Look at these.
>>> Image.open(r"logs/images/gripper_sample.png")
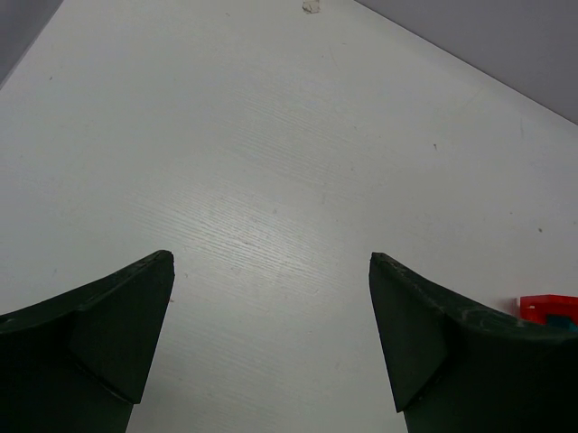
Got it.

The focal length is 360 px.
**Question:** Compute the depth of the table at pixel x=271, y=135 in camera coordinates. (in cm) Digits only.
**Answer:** 44.2

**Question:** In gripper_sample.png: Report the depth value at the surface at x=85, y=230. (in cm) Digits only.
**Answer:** 36.4

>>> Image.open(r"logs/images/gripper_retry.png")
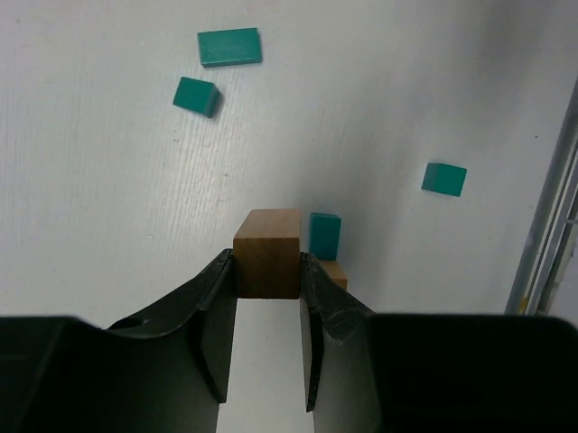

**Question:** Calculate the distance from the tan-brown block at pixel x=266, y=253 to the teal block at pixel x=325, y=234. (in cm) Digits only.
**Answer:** 18.1

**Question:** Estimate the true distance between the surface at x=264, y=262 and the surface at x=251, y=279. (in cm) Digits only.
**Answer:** 0.9

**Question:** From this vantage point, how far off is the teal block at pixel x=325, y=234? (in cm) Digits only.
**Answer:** 30.6

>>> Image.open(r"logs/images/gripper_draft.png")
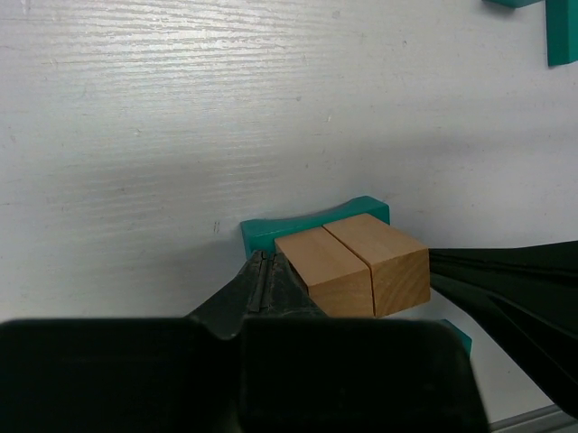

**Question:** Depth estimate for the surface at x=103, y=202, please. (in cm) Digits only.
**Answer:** 16.8

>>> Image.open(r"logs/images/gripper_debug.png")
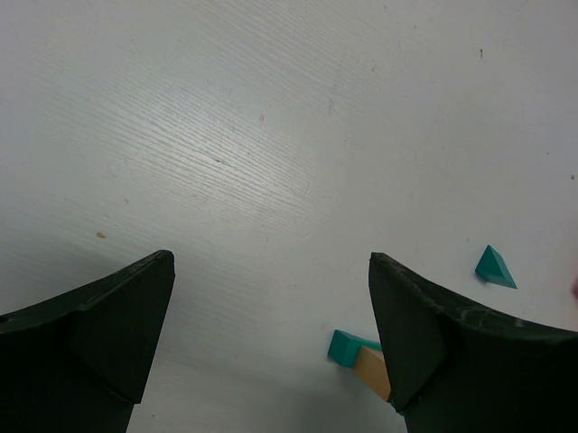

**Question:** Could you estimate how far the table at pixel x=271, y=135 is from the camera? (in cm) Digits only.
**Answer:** 29.5

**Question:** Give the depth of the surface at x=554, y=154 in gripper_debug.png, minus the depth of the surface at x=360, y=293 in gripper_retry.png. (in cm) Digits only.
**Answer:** 8.3

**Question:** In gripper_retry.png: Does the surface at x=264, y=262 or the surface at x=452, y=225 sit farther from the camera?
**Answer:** surface at x=452, y=225

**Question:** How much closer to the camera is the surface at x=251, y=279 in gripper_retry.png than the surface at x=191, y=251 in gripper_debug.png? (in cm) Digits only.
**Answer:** 14.3

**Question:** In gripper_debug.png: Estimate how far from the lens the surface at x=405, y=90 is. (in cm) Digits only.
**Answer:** 34.1

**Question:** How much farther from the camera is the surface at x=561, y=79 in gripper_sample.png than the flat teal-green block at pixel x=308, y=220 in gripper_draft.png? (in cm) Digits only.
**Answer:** 35.8

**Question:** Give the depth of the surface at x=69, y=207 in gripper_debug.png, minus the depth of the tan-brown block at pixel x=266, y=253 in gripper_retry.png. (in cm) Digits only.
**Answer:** 11.5

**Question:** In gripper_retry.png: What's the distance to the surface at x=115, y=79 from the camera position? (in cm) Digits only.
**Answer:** 30.1

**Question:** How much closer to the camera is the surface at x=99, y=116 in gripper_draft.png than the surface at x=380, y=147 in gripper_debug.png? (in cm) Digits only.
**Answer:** 17.7

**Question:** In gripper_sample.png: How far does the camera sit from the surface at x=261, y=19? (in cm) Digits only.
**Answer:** 47.7

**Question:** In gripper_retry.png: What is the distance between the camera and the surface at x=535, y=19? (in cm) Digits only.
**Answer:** 30.5

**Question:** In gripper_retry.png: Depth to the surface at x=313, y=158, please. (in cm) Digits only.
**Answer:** 31.8

